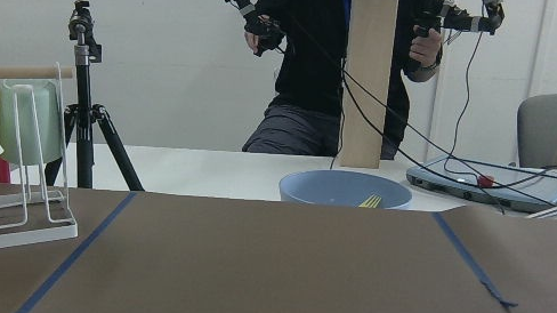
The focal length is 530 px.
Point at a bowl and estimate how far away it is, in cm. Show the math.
Location: (322, 186)
Edges: (280, 184), (409, 192)
Span in pixels = √((409 − 280)² + (192 − 184)²) = 129 px
Real span ≈ 19.4 cm
Depth = focal length × real span / span in pixels = 530 × 19.4 / 129 = 79.7 cm
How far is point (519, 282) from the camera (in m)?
0.509
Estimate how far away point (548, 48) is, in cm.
238.8
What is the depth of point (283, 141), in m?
1.479
